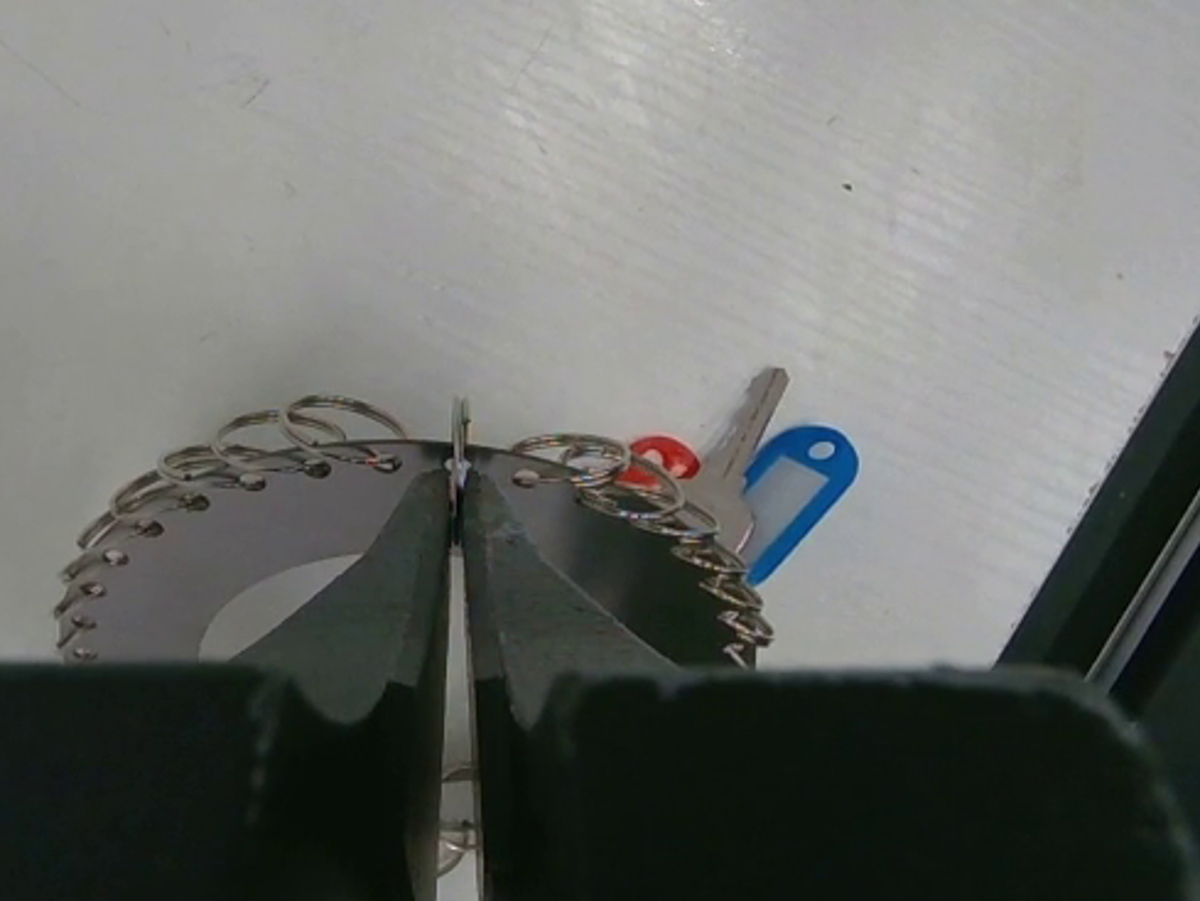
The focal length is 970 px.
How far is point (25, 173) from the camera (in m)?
0.221
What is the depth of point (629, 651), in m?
0.082
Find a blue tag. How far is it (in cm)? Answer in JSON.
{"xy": [796, 492], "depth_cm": 23.2}
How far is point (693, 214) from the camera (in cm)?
22.5
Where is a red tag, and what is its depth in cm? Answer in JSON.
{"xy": [658, 452], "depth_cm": 23.0}
